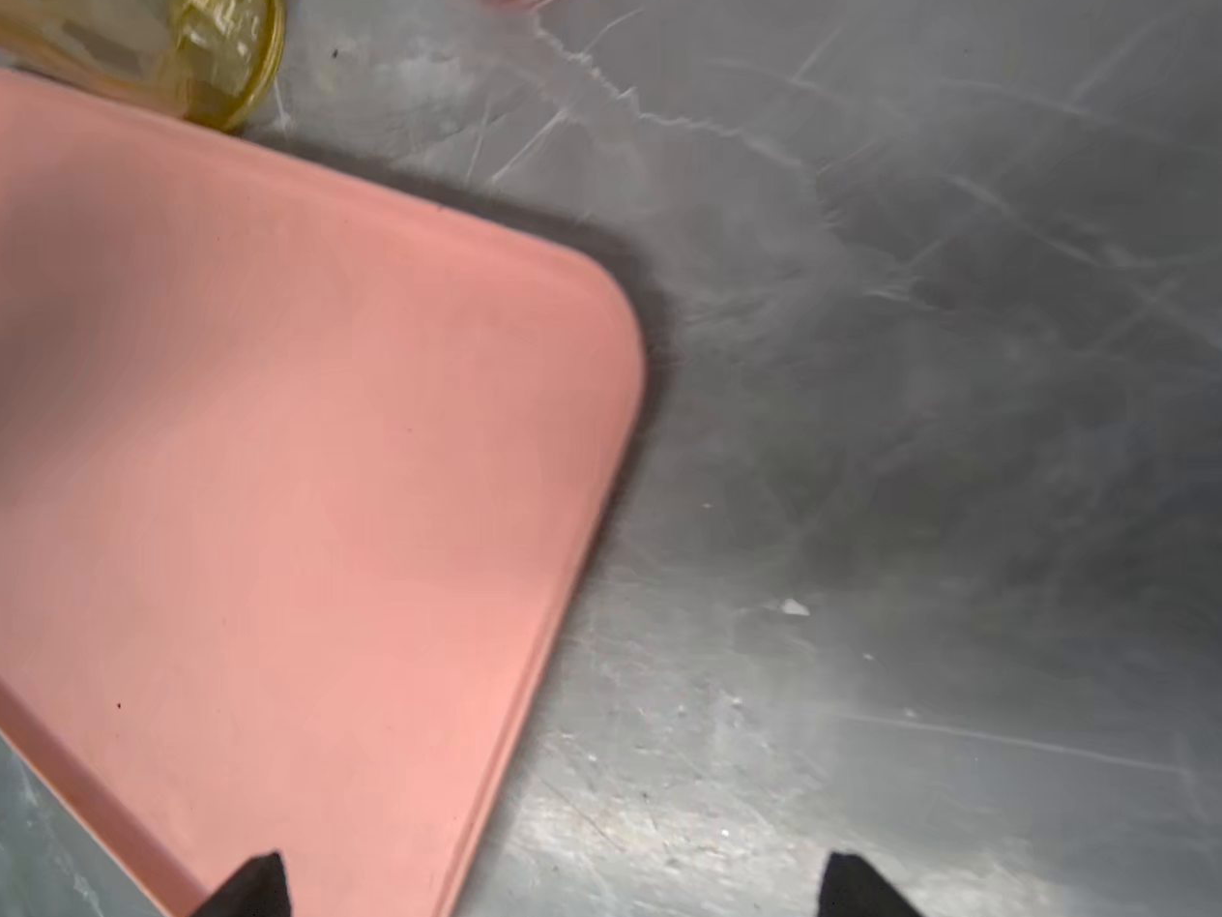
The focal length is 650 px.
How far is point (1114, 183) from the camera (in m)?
0.140
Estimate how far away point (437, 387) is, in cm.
21.3
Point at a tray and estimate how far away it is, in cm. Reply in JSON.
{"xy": [271, 409], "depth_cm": 24.6}
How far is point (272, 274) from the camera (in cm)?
24.4
